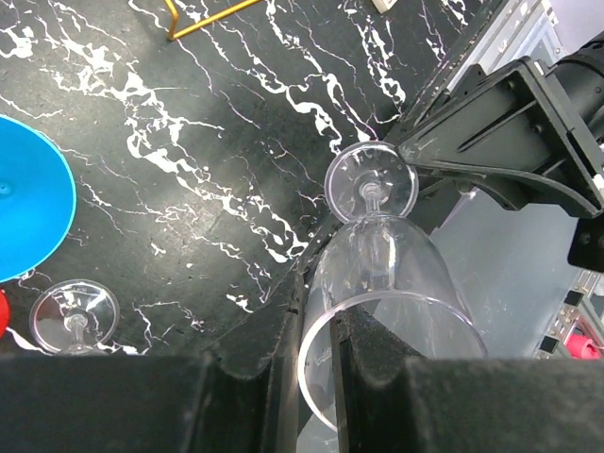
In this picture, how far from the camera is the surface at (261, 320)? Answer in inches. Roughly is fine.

4

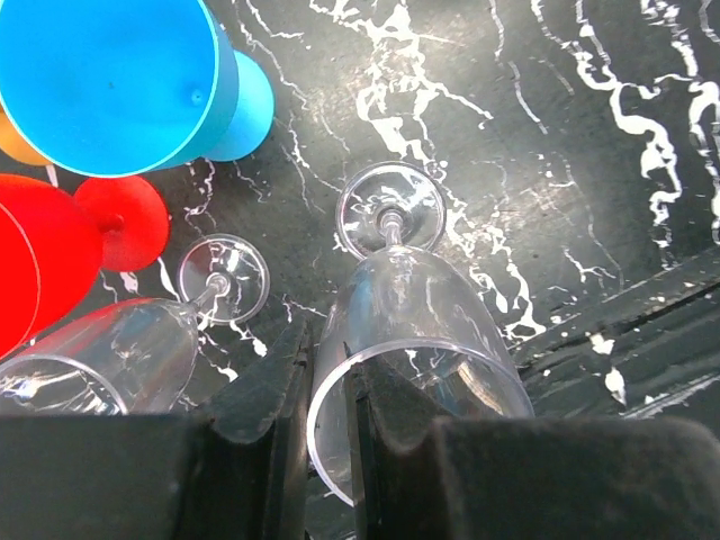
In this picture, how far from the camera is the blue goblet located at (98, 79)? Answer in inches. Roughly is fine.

9

